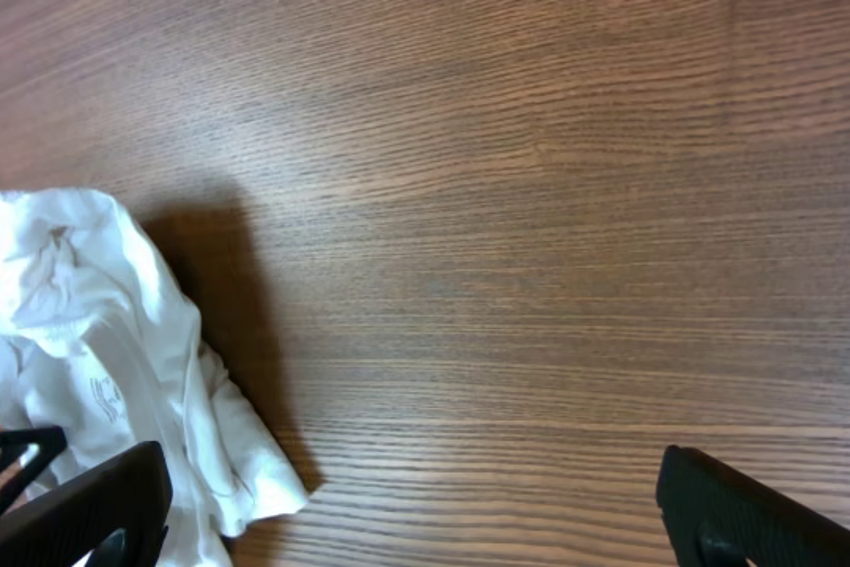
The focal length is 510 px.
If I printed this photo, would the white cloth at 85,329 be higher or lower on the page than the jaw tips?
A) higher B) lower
A
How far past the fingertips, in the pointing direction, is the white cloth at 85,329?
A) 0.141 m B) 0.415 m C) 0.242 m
A
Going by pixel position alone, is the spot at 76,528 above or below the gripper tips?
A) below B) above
A
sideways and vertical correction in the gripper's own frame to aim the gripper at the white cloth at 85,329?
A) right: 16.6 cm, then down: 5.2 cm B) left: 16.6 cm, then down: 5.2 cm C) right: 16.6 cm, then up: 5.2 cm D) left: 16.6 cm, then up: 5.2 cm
B
